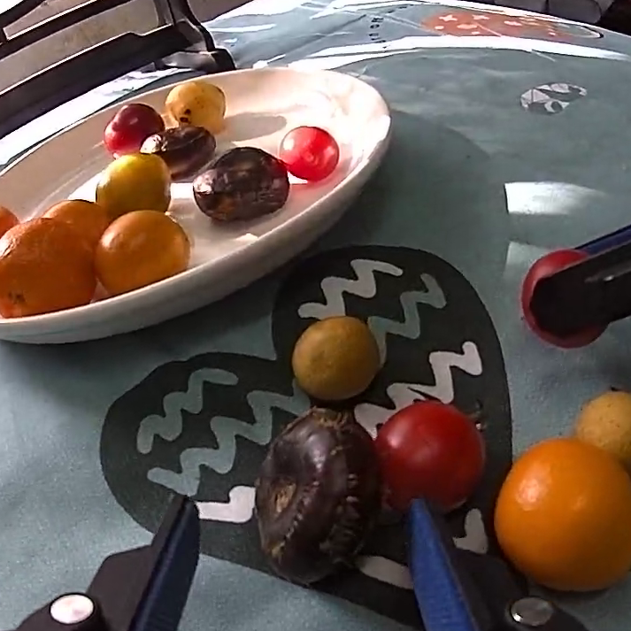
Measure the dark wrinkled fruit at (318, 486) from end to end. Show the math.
True size ~ 4.2 cm
Endpoints: (318, 408), (318, 580)
Size in pixels = 580 - 408 = 172 px
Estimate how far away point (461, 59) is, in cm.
33.9
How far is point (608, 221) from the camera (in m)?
0.202
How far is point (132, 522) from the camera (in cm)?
15.8
